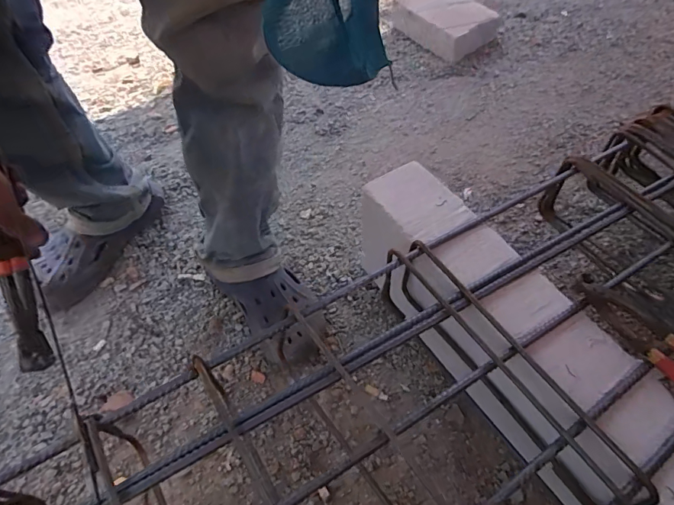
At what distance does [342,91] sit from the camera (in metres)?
1.06

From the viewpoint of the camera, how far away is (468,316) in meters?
0.50

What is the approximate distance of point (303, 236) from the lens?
827mm

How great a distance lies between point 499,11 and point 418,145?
2.125ft

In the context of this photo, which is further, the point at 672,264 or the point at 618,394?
the point at 672,264

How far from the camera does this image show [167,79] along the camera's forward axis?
1.12 m

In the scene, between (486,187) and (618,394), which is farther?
(486,187)

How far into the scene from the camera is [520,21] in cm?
125.6

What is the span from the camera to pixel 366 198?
64.9 cm

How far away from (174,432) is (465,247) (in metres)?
0.47

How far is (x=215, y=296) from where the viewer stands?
75.5 centimetres

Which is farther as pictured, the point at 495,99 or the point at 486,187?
the point at 495,99

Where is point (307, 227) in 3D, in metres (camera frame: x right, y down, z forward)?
(-0.051, -0.046, 0.838)

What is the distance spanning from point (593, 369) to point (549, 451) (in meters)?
0.10

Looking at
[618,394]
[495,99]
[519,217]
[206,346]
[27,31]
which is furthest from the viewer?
[495,99]

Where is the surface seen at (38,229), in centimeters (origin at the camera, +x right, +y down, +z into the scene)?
(-28.1, -2.1, 45.8)

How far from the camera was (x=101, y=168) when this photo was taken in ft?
2.32

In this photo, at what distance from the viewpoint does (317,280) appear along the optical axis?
77.0 cm

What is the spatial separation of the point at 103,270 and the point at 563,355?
0.71 meters

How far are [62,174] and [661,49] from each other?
1464mm

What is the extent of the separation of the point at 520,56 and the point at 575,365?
0.98m

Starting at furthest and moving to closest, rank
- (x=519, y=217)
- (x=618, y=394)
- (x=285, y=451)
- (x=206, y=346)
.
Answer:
(x=519, y=217) > (x=206, y=346) > (x=285, y=451) > (x=618, y=394)

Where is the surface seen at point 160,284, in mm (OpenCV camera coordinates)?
(-286, 53, 774)
